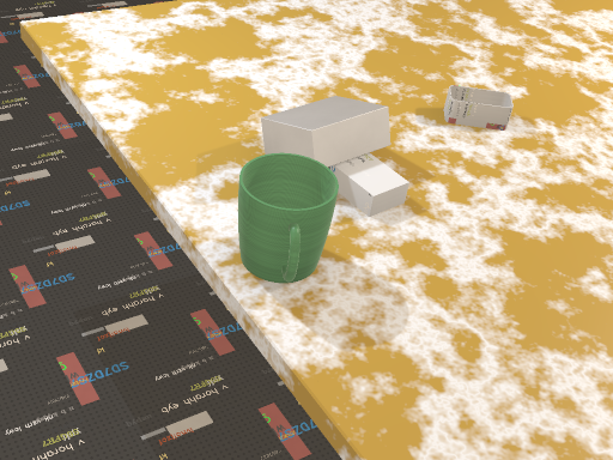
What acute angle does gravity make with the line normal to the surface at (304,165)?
89 degrees.
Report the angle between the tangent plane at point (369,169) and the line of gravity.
90 degrees.
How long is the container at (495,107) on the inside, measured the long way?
3.3 inches.
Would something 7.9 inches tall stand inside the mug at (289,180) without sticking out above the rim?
Nope.
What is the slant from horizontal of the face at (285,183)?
87 degrees.
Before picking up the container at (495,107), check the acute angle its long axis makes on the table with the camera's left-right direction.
3 degrees.
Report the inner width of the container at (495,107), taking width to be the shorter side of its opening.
1.6 inches.
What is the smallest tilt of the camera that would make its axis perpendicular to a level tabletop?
52 degrees.
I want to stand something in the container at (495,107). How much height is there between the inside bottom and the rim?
1.3 inches.
